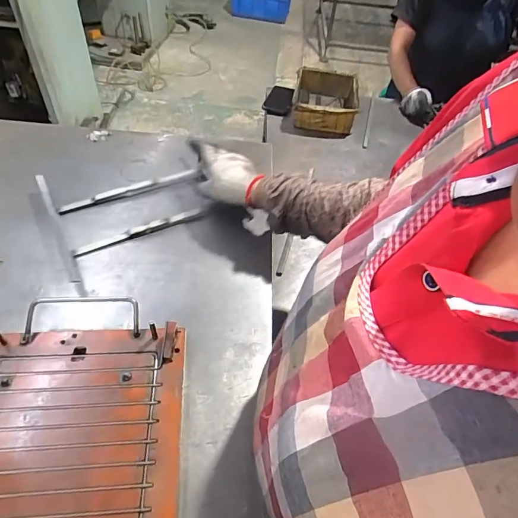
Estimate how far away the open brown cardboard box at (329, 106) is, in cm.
115.3
